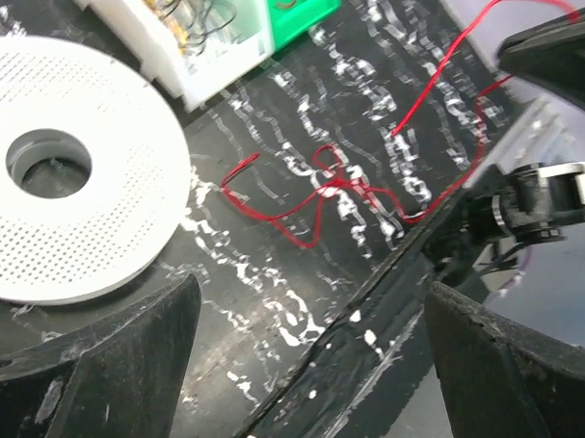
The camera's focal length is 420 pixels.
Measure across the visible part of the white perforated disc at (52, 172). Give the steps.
True size: about 20.0 cm
Edge pixels: (52, 38), (52, 303)
Apparent size = 303 - 38 = 265 px
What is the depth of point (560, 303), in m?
0.618
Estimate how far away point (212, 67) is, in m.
0.395
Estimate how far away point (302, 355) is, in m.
0.428
